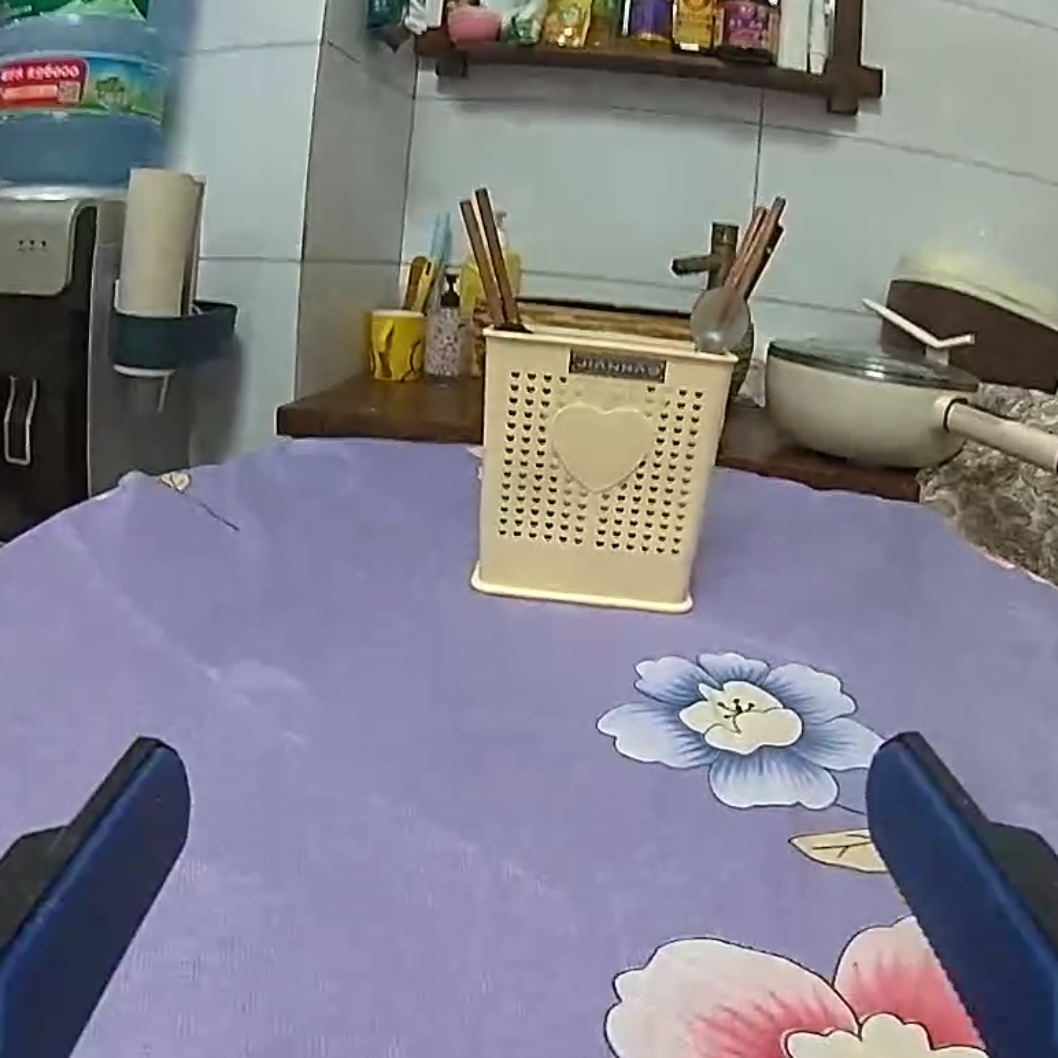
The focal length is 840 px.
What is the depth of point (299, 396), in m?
1.104
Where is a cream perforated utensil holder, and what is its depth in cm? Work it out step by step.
Pixel: (605, 431)
Endpoints: (484, 456), (707, 479)
Size in the image = √((707 - 484)² + (479 - 456)²) = 224 px
Physical size ≈ 12.8 cm
Distance from the camera = focal length × physical size / size in the image = 840 × 12.8 / 224 = 48.0 cm
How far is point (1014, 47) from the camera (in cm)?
114.3
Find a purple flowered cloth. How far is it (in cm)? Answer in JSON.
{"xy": [528, 980], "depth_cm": 21.5}
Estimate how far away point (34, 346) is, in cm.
82.7
